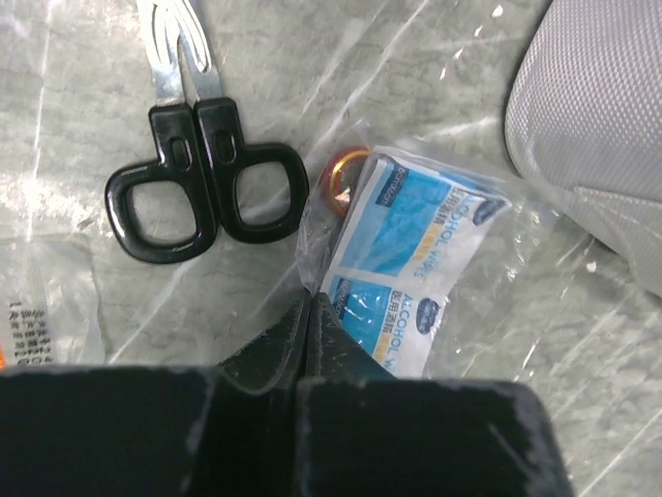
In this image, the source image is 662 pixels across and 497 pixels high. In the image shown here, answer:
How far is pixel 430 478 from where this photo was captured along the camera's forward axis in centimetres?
2.9

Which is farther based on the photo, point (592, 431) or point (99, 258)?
point (592, 431)

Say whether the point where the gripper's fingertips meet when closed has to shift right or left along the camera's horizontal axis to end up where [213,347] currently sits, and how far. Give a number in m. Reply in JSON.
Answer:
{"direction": "left", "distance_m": 0.037}

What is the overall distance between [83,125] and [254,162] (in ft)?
0.163

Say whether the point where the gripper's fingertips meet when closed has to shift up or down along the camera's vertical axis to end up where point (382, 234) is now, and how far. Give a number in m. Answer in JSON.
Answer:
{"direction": "up", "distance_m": 0.023}

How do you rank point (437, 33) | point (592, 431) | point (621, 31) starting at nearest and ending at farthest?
1. point (621, 31)
2. point (437, 33)
3. point (592, 431)

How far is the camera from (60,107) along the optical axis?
11.2 centimetres

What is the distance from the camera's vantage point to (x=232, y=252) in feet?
0.458

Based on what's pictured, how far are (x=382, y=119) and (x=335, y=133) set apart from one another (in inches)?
0.70

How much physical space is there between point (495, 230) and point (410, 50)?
0.081m

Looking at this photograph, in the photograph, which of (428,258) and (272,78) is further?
(428,258)

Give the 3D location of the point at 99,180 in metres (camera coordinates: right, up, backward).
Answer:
(-0.069, 0.021, -0.120)

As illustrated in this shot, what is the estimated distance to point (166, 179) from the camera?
12.3 cm

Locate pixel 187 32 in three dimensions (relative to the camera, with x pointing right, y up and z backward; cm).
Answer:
(-4.1, 6.3, -11.5)

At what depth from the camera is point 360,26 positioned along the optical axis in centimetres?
13.0

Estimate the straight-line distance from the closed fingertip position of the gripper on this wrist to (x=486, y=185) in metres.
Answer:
0.078

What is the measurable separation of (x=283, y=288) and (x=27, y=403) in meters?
0.117

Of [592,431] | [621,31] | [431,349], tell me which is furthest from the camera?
[592,431]

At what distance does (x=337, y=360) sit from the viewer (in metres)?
0.084

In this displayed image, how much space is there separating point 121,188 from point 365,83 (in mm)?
85

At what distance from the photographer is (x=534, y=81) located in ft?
0.454

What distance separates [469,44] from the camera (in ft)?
0.470

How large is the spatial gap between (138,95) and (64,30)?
0.023 meters

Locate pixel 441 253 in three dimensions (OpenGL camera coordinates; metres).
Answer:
(0.041, -0.001, -0.149)

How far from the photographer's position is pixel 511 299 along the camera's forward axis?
187 millimetres

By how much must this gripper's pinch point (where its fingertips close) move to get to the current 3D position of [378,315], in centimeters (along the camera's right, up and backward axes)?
(2.4, -0.6, -0.1)

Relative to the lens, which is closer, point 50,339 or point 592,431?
point 50,339
